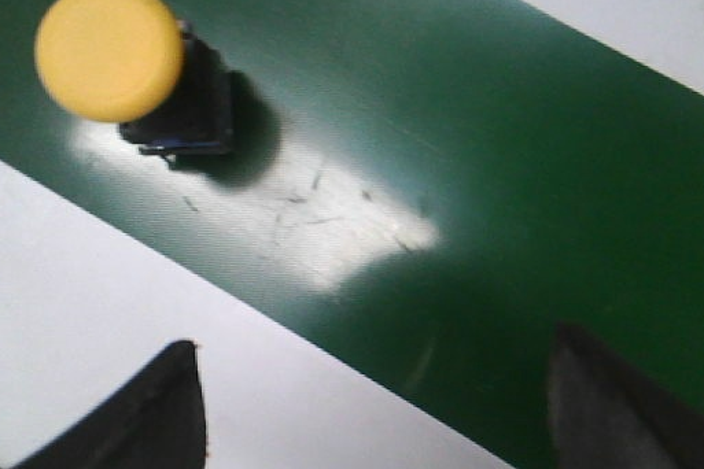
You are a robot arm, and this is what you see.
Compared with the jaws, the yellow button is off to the left.
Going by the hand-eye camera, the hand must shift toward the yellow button up.
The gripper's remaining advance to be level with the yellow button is 7.7 centimeters.
